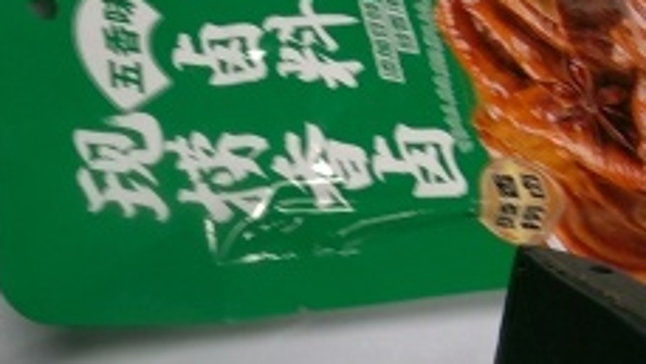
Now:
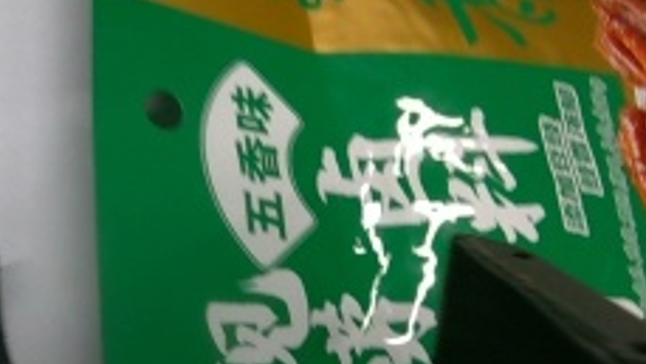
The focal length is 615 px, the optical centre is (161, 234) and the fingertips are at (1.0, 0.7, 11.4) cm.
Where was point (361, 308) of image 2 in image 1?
[209, 142]
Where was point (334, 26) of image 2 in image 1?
out of view
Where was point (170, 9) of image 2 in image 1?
out of view
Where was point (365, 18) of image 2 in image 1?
out of view
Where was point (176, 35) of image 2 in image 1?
out of view
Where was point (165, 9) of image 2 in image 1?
out of view
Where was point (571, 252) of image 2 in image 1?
[387, 95]
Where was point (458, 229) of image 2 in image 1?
[289, 84]
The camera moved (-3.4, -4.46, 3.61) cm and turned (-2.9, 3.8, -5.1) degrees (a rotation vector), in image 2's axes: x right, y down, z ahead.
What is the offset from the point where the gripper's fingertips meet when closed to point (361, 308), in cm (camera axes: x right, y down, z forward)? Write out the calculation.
Match in image 1: (209, 142)
Lens distortion: small
Without the rotation = (209, 142) rotated by (2.9, -3.8, 5.1) degrees = (178, 113)
Shift in y = 113 - 308 = -195 px
Pixels from centre = 113 - 234 = -121 px
Depth = (focal length * move down - pixels from centre * move ahead) / shift = (615 * (-4.46) - (-121) * 3.61) / (-195) = (-2742.9 - (-436.81)) / (-195) = -2306.09 / (-195) = 11.8 cm
Right of the camera = (x - centre x) * depth / focal length = (361 - 161) * 11.8 / 615 = 3.8 cm
Down from the camera = (y - centre y) * depth / focal length = (308 - 234) * 11.8 / 615 = 1.4 cm
From the fingertips = (right, down, depth) - fingertips = (3.8, 1.4, 11.8) - (1.0, 0.7, 11.4) = (2.8, 0.7, 0.4) cm
Would the fingertips close on that exact spot? maybe
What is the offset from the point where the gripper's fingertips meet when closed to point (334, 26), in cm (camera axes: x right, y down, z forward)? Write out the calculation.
Match in image 1: out of view, so can't triangulate
Depth by eye ~ 13.5 cm
Right of the camera = (x - centre x) * depth / focal length = (334 - 161) * 13.5 / 615 = 3.8 cm
Down from the camera = (y - centre y) * depth / focal length = (26 - 234) * 13.5 / 615 = -4.6 cm
From the fingertips = (right, down, depth) - fingertips = (3.8, -4.6, 13.5) - (1.0, 0.7, 11.4) = (2.8, -5.3, 2.1) cm
Would the fingertips close on that exact spot? no
